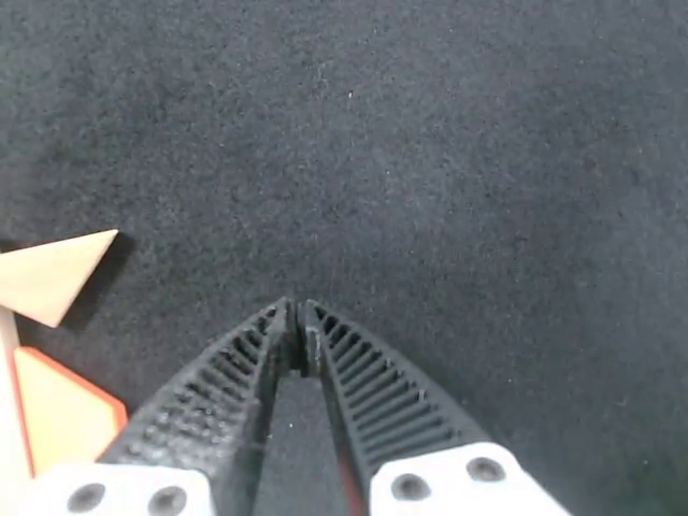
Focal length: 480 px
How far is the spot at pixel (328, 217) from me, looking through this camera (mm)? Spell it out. one hundred sixty-four millimetres
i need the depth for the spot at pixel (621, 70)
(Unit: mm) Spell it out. one hundred seventy-seven millimetres
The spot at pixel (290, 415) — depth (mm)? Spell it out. one hundred fifty-two millimetres
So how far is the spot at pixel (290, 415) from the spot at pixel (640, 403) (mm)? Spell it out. one hundred eleven millimetres
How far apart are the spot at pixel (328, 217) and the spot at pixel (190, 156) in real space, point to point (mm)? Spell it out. fifty-two millimetres
